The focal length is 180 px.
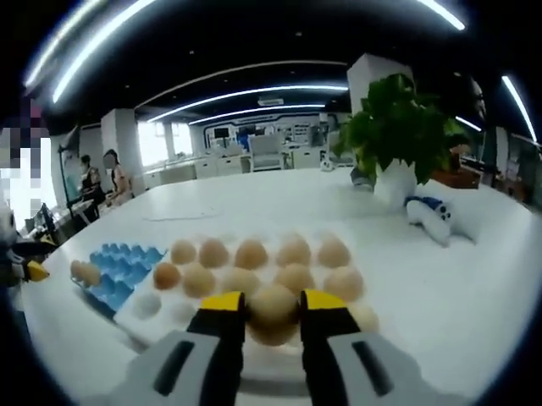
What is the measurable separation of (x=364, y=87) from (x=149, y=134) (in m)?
5.80

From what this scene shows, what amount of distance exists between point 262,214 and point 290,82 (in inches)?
190.31

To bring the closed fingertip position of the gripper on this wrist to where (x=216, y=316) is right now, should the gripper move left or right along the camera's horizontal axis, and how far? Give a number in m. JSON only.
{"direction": "left", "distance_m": 0.038}

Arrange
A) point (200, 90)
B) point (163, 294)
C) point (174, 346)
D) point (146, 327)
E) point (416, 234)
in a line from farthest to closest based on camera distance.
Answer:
point (200, 90) → point (416, 234) → point (163, 294) → point (146, 327) → point (174, 346)

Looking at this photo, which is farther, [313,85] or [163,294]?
[313,85]

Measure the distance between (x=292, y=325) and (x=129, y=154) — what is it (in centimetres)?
470.1

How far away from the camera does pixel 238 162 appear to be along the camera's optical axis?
251.2 cm

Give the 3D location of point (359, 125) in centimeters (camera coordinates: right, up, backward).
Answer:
(21.4, 20.9, -37.0)

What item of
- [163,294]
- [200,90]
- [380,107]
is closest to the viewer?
[163,294]

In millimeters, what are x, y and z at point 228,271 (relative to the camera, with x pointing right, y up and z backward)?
(-50, -70, -186)

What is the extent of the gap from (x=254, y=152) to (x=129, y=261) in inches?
94.49

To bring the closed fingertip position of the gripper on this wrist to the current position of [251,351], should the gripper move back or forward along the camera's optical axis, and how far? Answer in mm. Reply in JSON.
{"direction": "back", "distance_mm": 20}

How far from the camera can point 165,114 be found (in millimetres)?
4222

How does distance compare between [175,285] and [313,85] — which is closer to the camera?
[175,285]

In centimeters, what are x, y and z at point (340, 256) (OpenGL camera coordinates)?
(7.7, -5.4, -18.8)

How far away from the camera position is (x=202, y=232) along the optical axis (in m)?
0.37

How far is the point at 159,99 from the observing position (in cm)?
327.2

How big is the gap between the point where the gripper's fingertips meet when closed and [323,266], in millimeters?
74

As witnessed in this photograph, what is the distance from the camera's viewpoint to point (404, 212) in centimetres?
35.3

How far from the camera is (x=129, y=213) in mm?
564

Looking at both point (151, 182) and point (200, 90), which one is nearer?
point (151, 182)

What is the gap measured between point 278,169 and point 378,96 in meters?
2.26

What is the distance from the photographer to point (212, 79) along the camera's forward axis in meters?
3.16

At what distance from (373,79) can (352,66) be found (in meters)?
0.81

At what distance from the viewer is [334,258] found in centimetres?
18.8

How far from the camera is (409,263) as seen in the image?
0.20 meters

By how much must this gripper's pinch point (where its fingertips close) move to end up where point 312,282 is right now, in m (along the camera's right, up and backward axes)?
(0.025, -0.014, -0.028)
